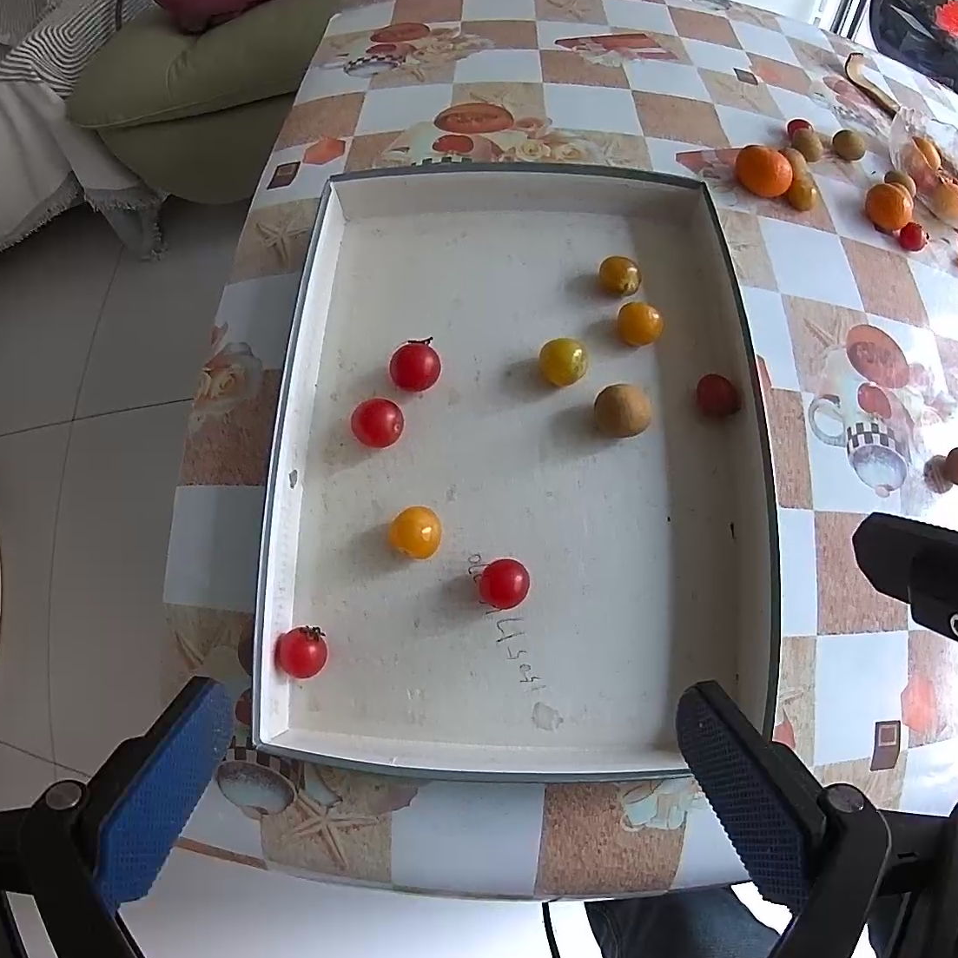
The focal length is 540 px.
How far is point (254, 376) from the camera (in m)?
0.263
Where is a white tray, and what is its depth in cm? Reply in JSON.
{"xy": [643, 540], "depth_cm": 22.4}
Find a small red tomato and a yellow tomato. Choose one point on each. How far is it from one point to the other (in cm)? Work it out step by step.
Small red tomato: at (377, 422), depth ≈ 22.5 cm
Yellow tomato: at (415, 532), depth ≈ 21.4 cm
Difference across the image ≈ 5.0 cm
Depth difference = 22.5 − 21.4 = 1.1 cm
Total distance = √(difference across the image² + depth difference²) = √(5.0² + 1.1²) = 5.1 cm
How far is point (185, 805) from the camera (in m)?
0.080
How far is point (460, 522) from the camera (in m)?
0.232
